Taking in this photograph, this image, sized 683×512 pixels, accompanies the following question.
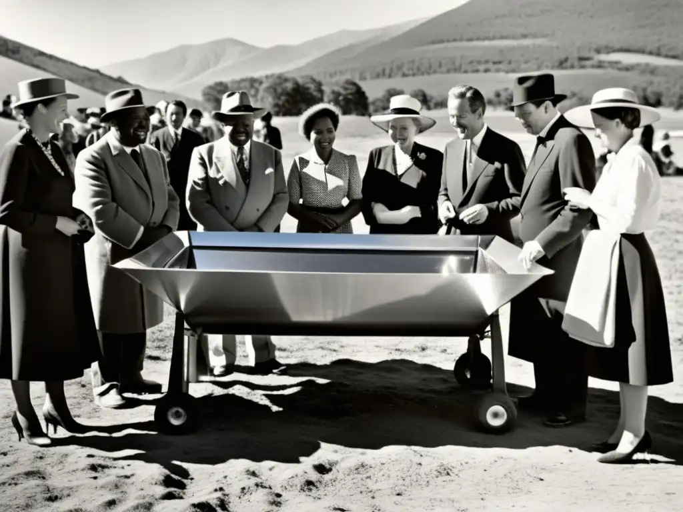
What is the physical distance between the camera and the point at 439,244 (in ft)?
13.5

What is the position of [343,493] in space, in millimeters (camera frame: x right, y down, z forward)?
(10, 987, 3104)

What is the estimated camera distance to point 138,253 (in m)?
3.74

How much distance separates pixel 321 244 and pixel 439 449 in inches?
50.6

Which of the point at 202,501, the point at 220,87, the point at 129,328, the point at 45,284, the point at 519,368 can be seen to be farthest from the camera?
the point at 220,87

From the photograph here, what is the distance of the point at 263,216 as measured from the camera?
4539 millimetres

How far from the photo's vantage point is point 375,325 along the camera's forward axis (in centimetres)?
356

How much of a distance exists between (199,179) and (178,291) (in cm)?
132

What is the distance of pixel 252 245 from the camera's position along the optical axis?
13.5 feet

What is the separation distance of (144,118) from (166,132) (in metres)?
2.63

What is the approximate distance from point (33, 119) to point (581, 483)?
2956 millimetres

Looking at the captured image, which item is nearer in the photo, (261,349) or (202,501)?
(202,501)

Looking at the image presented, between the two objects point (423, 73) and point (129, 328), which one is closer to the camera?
point (129, 328)

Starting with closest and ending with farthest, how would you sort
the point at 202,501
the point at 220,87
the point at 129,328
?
the point at 202,501
the point at 129,328
the point at 220,87

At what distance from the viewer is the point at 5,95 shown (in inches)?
693

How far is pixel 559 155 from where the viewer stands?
3.65m

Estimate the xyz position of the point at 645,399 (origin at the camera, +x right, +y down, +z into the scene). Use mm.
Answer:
(1348, 636, 3303)

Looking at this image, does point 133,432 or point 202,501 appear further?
point 133,432

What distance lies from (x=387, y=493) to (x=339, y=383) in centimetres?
154

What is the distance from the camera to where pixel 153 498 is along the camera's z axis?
117 inches

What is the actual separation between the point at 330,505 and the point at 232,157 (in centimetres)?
228

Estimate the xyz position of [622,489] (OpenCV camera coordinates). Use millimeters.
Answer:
(1161, 965, 3080)

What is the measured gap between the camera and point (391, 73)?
87.2ft
